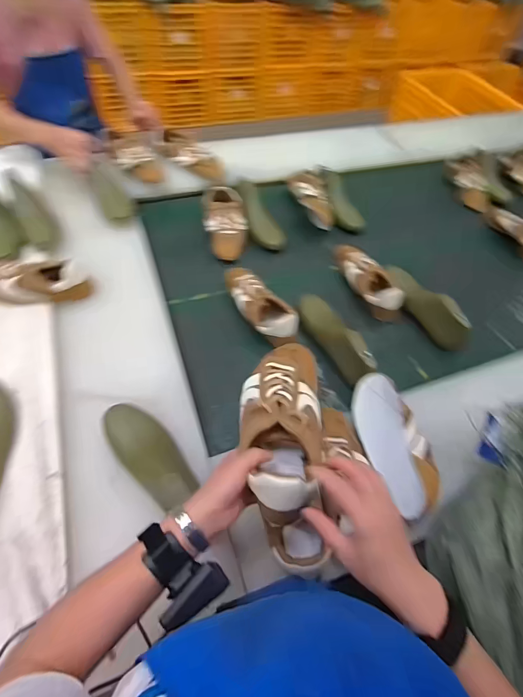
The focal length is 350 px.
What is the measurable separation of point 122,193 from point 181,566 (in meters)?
0.932

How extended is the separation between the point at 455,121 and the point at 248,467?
1.555 m

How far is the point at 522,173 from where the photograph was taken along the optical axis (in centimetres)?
131.4

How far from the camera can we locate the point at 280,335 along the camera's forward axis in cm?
78.8

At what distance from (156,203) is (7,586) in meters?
0.942

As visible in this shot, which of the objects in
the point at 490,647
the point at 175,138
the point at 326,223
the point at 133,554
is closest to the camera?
the point at 133,554

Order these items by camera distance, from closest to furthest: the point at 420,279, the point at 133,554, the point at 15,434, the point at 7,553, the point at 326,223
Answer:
1. the point at 133,554
2. the point at 7,553
3. the point at 15,434
4. the point at 326,223
5. the point at 420,279

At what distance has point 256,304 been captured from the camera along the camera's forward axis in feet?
2.740

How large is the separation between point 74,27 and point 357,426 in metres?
1.439

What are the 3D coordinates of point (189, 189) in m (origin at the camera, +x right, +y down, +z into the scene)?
(-0.219, -0.483, 1.075)

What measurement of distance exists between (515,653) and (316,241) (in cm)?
93.1

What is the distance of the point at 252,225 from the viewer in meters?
1.020

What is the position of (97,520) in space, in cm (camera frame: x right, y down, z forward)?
(-27.1, 28.4, 58.6)

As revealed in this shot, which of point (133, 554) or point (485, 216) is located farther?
point (485, 216)

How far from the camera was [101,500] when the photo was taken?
1.995 feet

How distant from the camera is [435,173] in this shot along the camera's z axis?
1277mm

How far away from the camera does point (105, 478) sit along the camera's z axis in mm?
631

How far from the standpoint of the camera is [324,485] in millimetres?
352

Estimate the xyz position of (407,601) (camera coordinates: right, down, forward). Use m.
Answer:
(0.129, 0.223, 0.312)

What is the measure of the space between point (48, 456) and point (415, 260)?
52.40 inches

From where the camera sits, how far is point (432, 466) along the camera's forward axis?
575mm

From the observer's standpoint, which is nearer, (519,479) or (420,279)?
(519,479)
